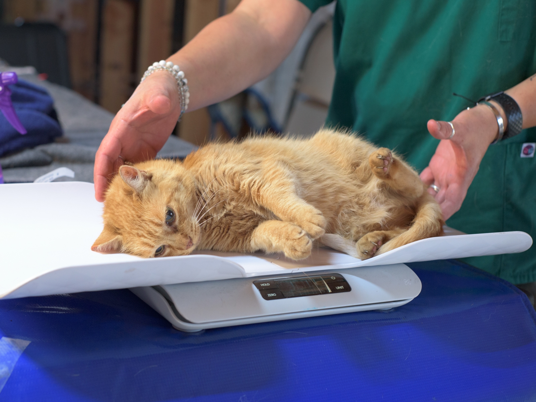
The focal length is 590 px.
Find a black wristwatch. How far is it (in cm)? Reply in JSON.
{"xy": [508, 111], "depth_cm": 70.2}
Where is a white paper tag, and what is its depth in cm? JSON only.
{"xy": [55, 175], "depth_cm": 76.5}
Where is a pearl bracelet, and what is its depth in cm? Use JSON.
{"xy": [177, 78], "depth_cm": 71.0}
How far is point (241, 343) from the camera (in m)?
0.496
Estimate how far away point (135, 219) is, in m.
0.610
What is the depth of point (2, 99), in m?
0.729
